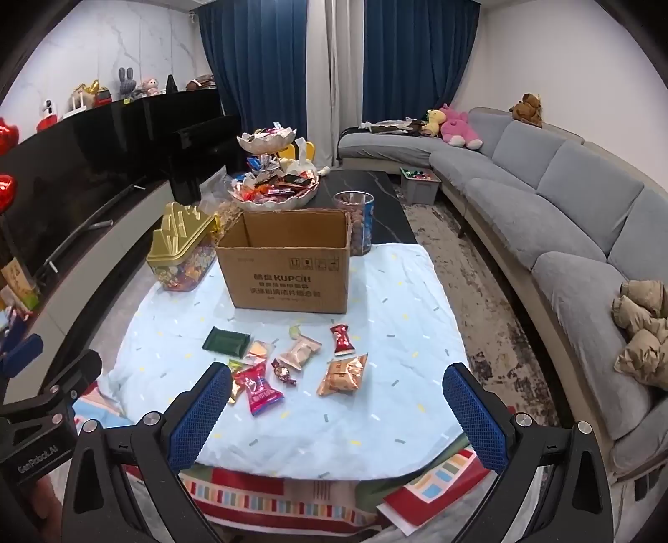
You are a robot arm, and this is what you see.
**Question:** How far are the surface at column 251, row 275 and the surface at column 168, row 357 from each other?
A. 90.4 centimeters B. 12.2 centimeters C. 46.4 centimeters D. 23.8 centimeters
**Answer:** D

**Question:** How far is the counter @ column 396, row 376 from where the picture was taken?
A. 22.5 centimeters B. 39.3 centimeters
**Answer:** B

**Question:** dist the cardboard box @ column 288, row 267 to the counter @ column 396, row 376?
A. 11.7 centimeters B. 17.2 centimeters C. 25.3 centimeters
**Answer:** C

**Question:** The cardboard box @ column 288, row 267 — depth?
A. 42.4 centimeters B. 84.3 centimeters C. 21.3 centimeters
**Answer:** A

**Question:** Which of the surface at column 165, row 198 or the surface at column 168, row 357 is the shorter distance from the camera?
A. the surface at column 168, row 357 B. the surface at column 165, row 198
**Answer:** A

**Question:** What's the camera's distance to the snacks @ column 292, row 363?
A. 40.0 centimeters B. 22.0 centimeters
**Answer:** A

